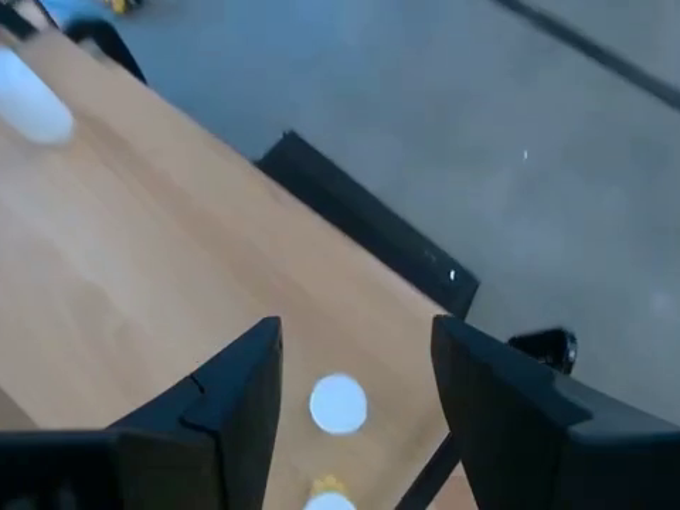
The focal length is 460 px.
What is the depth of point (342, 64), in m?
1.49
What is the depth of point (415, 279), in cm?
79.1
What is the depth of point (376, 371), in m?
0.28
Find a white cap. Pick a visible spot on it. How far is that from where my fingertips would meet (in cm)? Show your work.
Where the fingertips would meet: pixel (365, 333), depth ~ 10.9 cm
White cap: pixel (337, 404), depth ~ 21.0 cm
Forward = object depth - fingertip depth = 21.0 - 10.9 = 10.1 cm
Right of the fingertips ~ -0.3 cm
Down from the fingertips ~ 5.0 cm
Straight-line distance = sqrt(forward**2 + right**2 + down**2) = sqrt(10.1**2 + (-0.3)**2 + 5.0**2) = 11.3 cm
